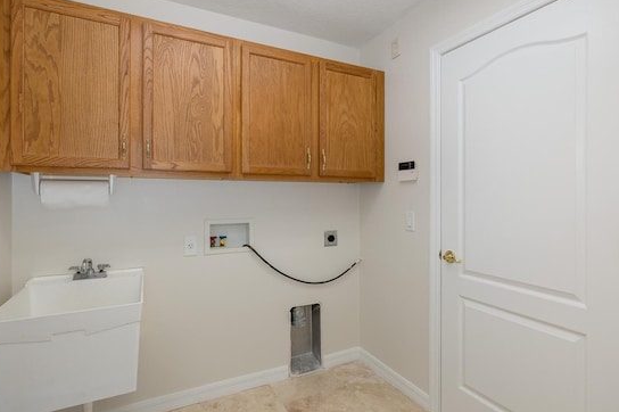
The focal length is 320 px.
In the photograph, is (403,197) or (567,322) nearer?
(567,322)

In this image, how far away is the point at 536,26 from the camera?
1.40m

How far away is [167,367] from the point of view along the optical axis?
2.02m

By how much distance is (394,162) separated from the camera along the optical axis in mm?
2225

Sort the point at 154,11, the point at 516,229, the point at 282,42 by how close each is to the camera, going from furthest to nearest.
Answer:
the point at 282,42, the point at 154,11, the point at 516,229

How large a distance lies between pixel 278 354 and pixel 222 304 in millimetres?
585

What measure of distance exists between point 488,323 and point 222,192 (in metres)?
1.74

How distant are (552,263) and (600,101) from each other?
67 cm

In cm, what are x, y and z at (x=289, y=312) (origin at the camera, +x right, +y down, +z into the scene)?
(-15, 79, 239)

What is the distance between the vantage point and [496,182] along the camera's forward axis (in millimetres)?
1580

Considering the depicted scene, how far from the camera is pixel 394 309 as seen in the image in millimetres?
2264

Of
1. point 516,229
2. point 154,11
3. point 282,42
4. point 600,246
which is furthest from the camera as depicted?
point 282,42

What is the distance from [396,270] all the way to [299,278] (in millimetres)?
717

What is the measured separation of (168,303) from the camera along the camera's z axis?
2.01 metres

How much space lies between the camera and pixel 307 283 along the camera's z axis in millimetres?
2449

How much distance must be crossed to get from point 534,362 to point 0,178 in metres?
2.66

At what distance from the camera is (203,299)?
2.11 m

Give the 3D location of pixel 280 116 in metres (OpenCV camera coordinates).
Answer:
(-0.18, -0.55, 1.94)

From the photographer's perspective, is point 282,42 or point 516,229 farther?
point 282,42

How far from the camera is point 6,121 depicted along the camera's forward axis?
1398 mm

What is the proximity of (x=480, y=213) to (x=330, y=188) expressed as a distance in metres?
1.14

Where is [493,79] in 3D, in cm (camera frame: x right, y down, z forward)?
(93, -64, 158)

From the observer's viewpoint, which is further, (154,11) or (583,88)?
(154,11)
